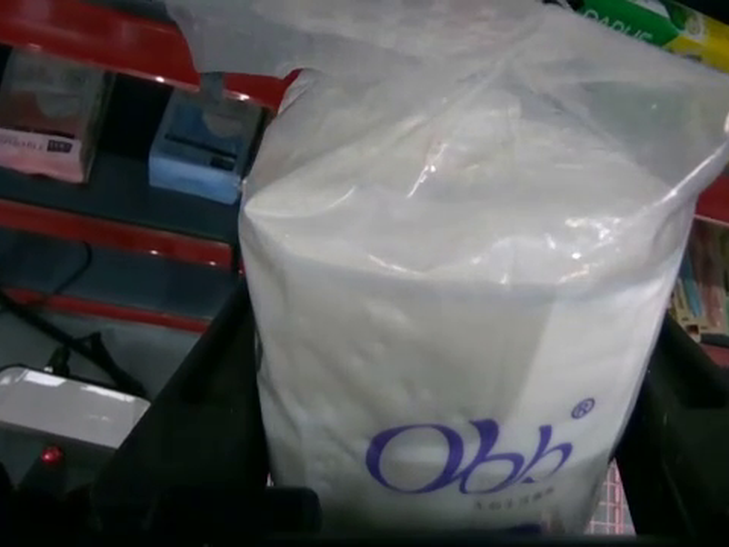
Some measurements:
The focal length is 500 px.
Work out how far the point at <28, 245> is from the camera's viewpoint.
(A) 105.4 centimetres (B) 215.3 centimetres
A
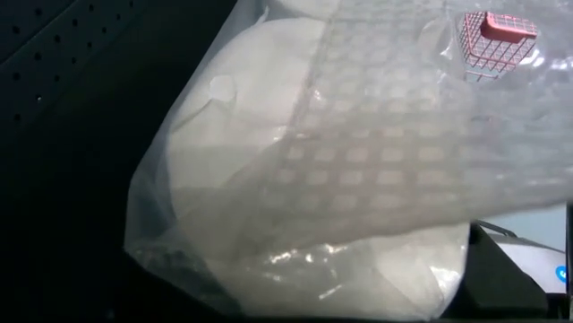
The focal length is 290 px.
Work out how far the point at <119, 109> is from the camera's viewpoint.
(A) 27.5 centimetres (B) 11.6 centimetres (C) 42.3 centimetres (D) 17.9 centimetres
A
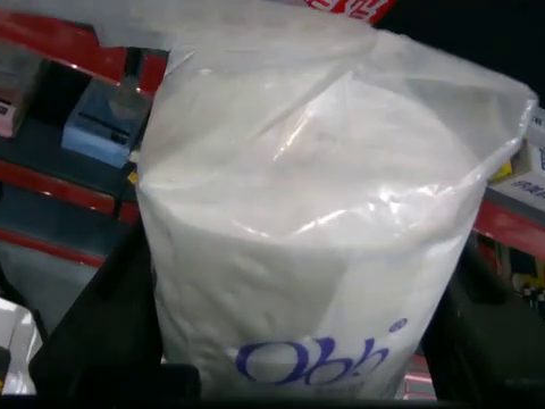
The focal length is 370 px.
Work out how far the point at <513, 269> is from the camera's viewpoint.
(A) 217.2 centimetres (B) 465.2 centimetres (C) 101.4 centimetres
C
